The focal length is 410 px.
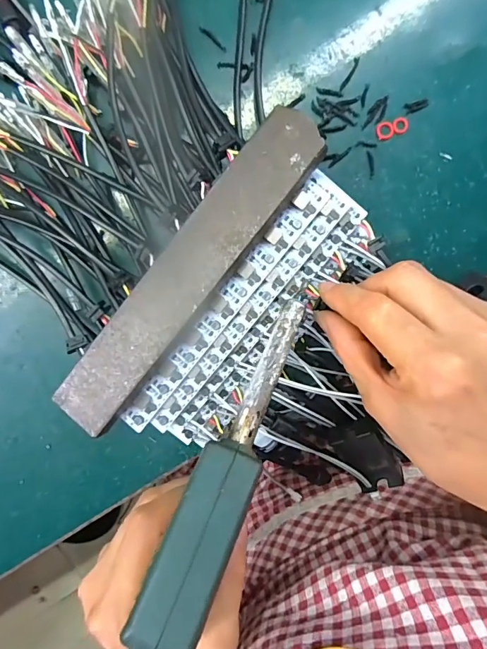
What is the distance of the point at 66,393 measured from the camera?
231 millimetres

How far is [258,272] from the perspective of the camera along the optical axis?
23.5cm

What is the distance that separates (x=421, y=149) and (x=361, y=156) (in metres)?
0.037

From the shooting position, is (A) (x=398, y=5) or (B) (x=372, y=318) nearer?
(B) (x=372, y=318)

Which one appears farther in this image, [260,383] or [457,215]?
[457,215]

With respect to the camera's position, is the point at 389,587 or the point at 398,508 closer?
the point at 389,587

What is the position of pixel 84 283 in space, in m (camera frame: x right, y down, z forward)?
(-0.101, -0.026, 0.261)

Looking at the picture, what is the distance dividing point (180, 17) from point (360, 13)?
0.107m

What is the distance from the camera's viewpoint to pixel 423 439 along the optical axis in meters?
0.186

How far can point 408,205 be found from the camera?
10.27 inches

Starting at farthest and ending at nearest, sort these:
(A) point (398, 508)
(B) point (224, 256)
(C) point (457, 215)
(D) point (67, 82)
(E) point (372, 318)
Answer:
(A) point (398, 508) > (C) point (457, 215) > (D) point (67, 82) > (B) point (224, 256) > (E) point (372, 318)

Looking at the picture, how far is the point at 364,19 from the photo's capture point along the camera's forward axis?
0.246m

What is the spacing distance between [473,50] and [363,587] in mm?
311

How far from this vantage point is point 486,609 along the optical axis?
17.8 cm

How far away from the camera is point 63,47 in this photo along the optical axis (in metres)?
0.234

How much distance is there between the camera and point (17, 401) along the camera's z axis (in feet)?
0.921

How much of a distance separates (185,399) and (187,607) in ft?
0.382

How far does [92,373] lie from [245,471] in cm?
10.6

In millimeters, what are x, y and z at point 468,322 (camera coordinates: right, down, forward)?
(96, -1, 177)

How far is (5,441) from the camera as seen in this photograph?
28.5 centimetres

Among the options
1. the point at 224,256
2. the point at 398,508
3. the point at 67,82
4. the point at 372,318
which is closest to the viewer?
the point at 372,318

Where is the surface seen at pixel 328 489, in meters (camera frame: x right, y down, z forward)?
(0.068, 0.132, 0.331)

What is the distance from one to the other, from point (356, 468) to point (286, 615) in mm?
97
